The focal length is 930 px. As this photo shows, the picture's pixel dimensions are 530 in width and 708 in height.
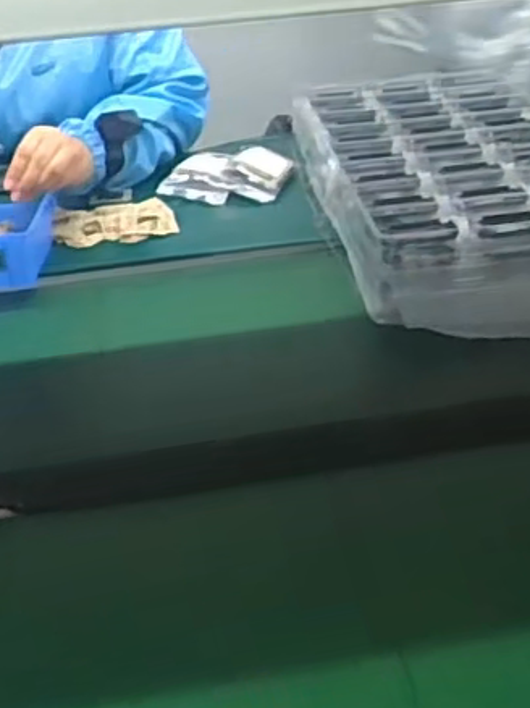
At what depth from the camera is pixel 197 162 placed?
1.13m

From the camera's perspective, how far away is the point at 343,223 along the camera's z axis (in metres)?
0.96

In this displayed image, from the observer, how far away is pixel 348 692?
1.936 feet

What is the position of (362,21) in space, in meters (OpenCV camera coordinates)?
(0.195, -0.653, 1.756)

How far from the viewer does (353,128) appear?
110.5 centimetres

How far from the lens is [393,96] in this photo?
47.57 inches

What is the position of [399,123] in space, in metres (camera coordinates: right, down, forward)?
(0.165, -0.281, 1.108)

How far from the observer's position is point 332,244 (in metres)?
1.00

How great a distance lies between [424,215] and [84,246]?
1.233 ft

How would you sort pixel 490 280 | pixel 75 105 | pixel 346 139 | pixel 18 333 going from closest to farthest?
pixel 490 280 < pixel 18 333 < pixel 346 139 < pixel 75 105

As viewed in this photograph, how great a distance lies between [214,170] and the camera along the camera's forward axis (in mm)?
1108

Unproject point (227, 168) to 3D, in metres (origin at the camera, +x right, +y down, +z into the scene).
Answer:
(-0.046, -0.225, 1.104)

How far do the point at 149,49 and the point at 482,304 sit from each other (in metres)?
0.61

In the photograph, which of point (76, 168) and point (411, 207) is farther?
point (76, 168)

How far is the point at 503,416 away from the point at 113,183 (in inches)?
20.62

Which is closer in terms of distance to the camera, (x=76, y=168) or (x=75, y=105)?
(x=76, y=168)

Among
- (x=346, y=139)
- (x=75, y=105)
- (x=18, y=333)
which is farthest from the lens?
(x=75, y=105)

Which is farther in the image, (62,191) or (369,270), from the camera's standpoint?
(62,191)

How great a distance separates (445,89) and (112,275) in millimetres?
551

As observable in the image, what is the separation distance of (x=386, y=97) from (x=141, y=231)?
0.41 meters

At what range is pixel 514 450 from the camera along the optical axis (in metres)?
1.04

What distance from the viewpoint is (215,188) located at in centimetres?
109.5

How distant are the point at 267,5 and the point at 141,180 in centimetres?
93.0
